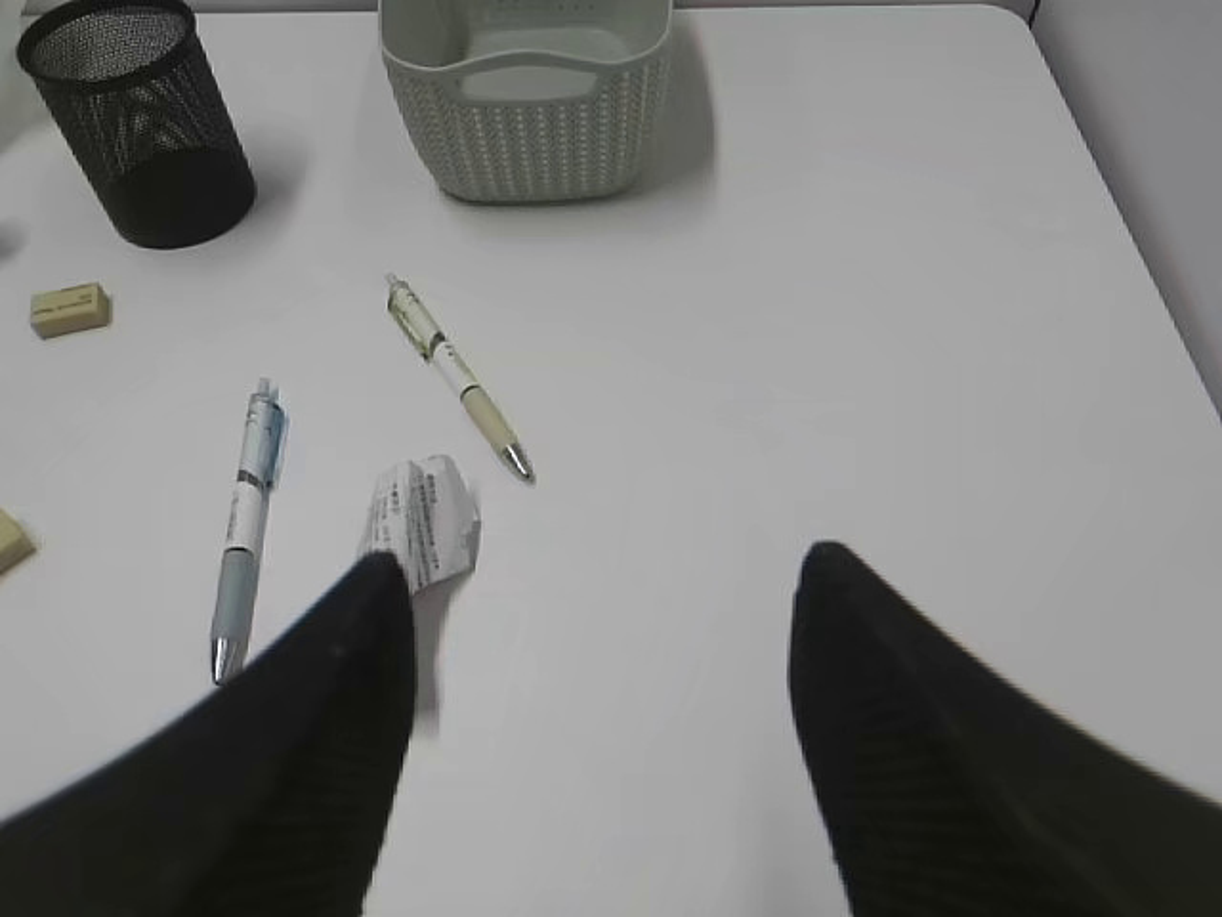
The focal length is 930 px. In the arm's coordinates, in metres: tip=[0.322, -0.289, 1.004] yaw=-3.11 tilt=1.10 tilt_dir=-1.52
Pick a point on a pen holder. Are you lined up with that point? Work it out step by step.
Pen holder: pixel (140, 119)
Going straight down, the gripper lands: below the picture
Offset right in the picture ~ -0.216 m
Offset up in the picture ~ 0.336 m
Picture right, in the arm's axes = (cos(yaw), sin(yaw)) = (cos(-3.11), sin(-3.11)) = (-1.000, -0.032)
Picture up, in the arm's axes = (-sin(yaw), cos(yaw)) = (0.032, -1.000)
Move = offset right * picture right + offset up * picture up = -0.216 * (-1.000, -0.032) + 0.336 * (0.032, -1.000) = (0.227, -0.329) m
Target = tip + move = (0.322, -0.289) + (0.227, -0.329) = (0.549, -0.618) m
Length of the move = sqrt(0.227**2 + (-0.329)**2) = 0.400 m
Lined up (within 0.02 m)? 0.400 >= 0.02, so no
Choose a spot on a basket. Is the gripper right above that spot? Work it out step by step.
Basket: pixel (526, 98)
Going straight down, the gripper lands: below the picture
Offset right in the picture ~ -0.037 m
Offset up in the picture ~ 0.344 m
Picture right, in the arm's axes = (cos(yaw), sin(yaw)) = (cos(-3.11), sin(-3.11)) = (-1.000, -0.032)
Picture up, in the arm's axes = (-sin(yaw), cos(yaw)) = (0.032, -1.000)
Move = offset right * picture right + offset up * picture up = -0.037 * (-1.000, -0.032) + 0.344 * (0.032, -1.000) = (0.048, -0.343) m
Target = tip + move = (0.322, -0.289) + (0.048, -0.343) = (0.370, -0.632) m
Length of the move = sqrt(0.048**2 + (-0.343)**2) = 0.346 m
Lined up (within 0.02 m)? 0.346 >= 0.02, so no
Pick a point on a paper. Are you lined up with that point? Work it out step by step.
Paper: pixel (424, 518)
Going straight down, the gripper lands: below the picture
Offset right in the picture ~ -0.075 m
Offset up in the picture ~ 0.141 m
Picture right, in the arm's axes = (cos(yaw), sin(yaw)) = (cos(-3.11), sin(-3.11)) = (-1.000, -0.032)
Picture up, in the arm's axes = (-sin(yaw), cos(yaw)) = (0.032, -1.000)
Move = offset right * picture right + offset up * picture up = -0.075 * (-1.000, -0.032) + 0.141 * (0.032, -1.000) = (0.080, -0.139) m
Target = tip + move = (0.322, -0.289) + (0.080, -0.139) = (0.402, -0.428) m
Length of the move = sqrt(0.080**2 + (-0.139)**2) = 0.160 m
Lined up (within 0.02 m)? 0.160 >= 0.02, so no
